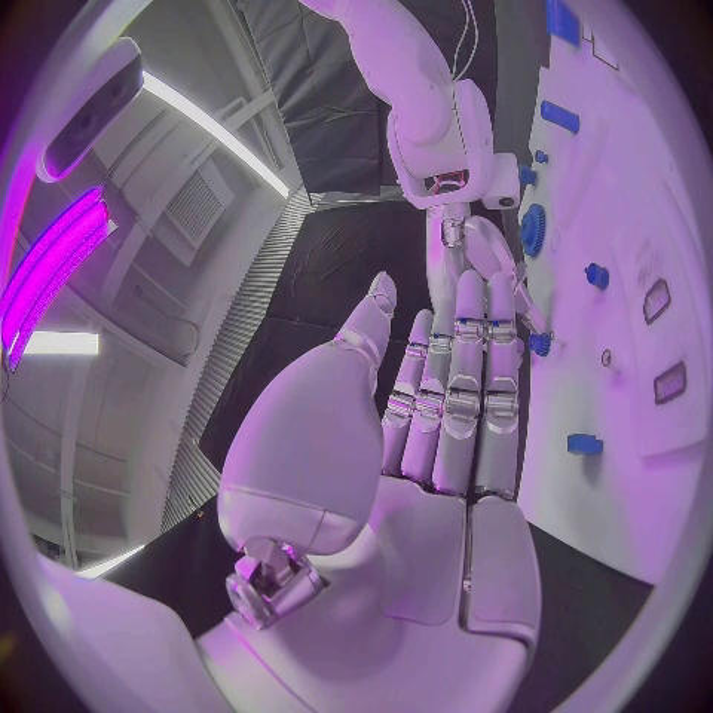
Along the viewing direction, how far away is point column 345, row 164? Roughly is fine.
1055 mm

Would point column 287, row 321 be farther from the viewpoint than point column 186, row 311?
nope

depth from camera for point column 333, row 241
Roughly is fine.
1158 mm

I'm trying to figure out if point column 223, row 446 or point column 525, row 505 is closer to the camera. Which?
point column 525, row 505

